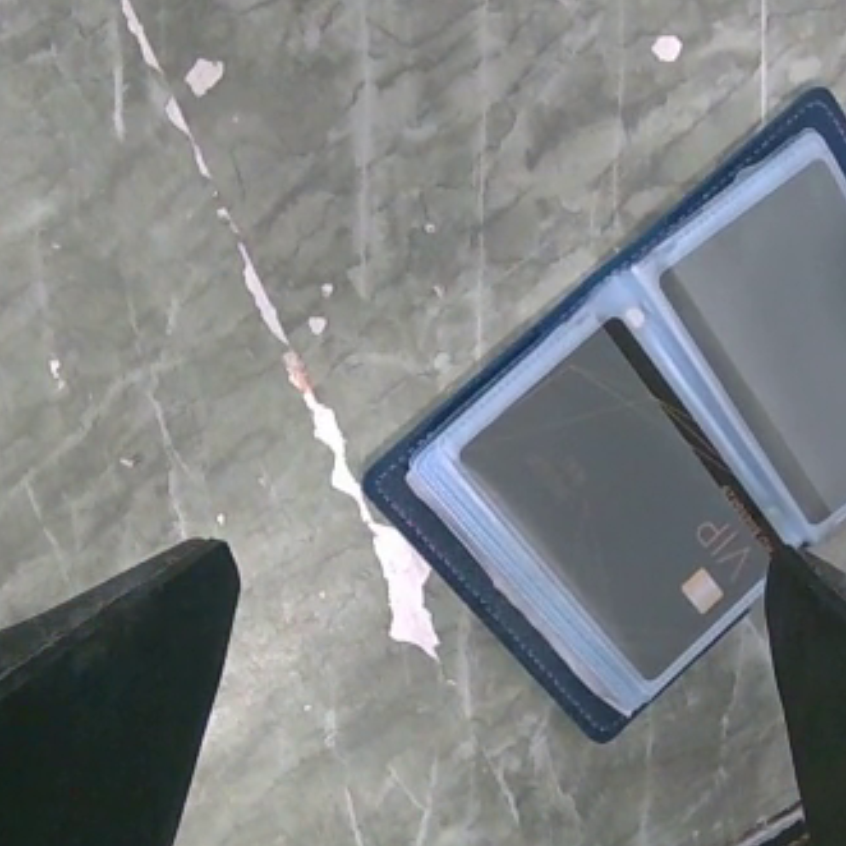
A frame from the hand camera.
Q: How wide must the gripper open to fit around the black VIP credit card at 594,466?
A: I'd estimate 2.0 inches.
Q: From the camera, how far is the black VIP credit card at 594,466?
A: Looks like 10.1 inches.
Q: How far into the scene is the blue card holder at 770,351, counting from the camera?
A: 10.4 inches.
